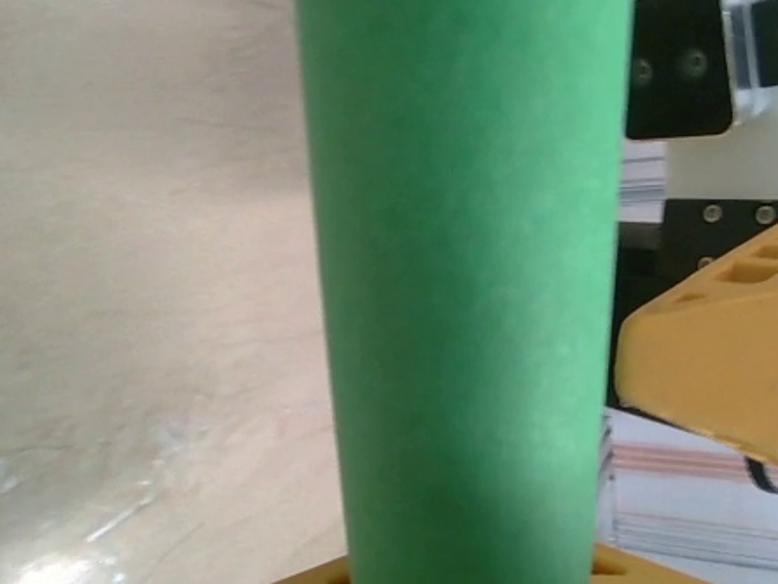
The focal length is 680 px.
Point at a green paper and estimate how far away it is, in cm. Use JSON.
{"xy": [462, 25], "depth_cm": 3.6}
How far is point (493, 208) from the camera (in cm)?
3.9
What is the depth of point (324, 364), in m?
0.31
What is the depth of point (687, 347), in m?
0.12
